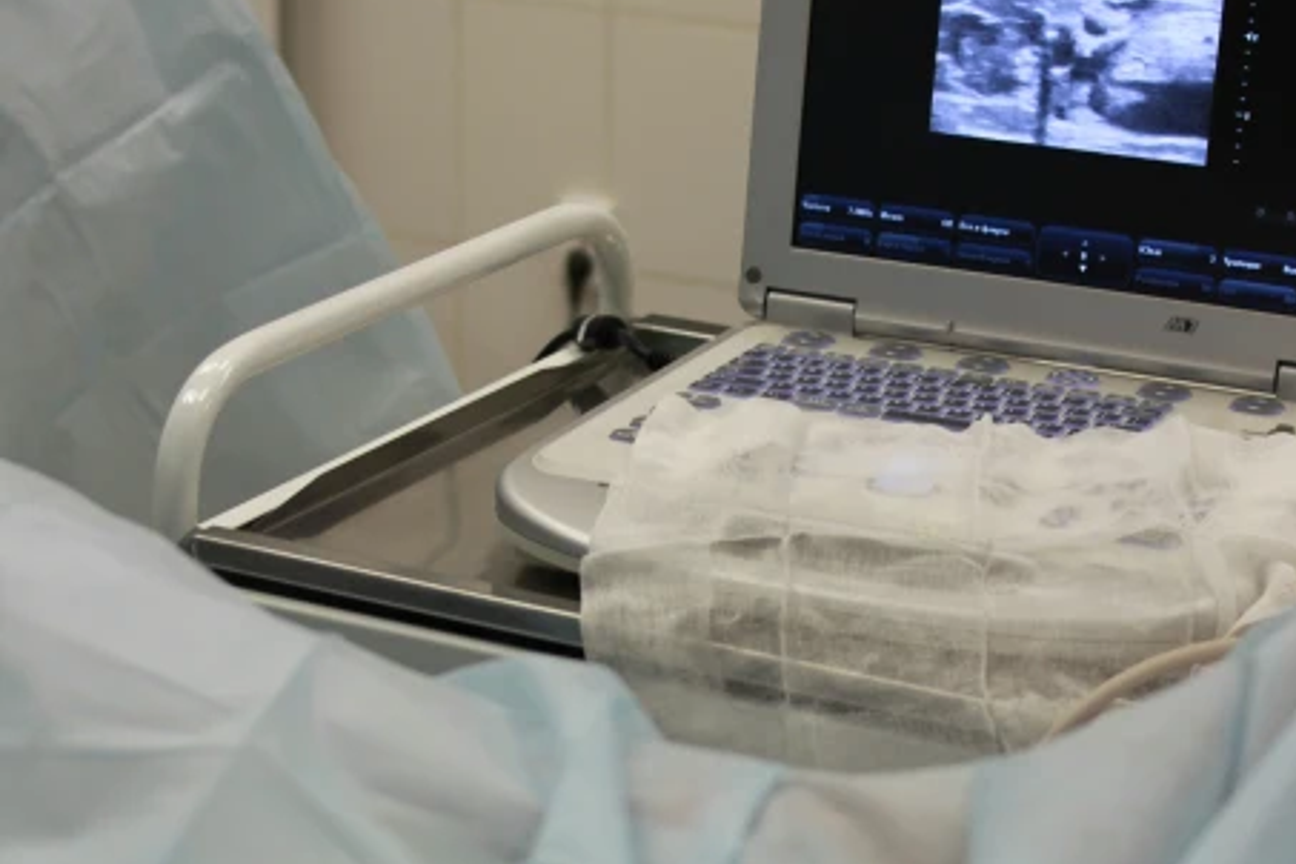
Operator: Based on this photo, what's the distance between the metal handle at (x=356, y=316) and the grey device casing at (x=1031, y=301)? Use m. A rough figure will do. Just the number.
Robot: 0.3
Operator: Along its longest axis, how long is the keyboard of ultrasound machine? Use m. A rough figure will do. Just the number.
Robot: 0.3
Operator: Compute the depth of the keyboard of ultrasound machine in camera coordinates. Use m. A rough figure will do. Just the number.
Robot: 1.8
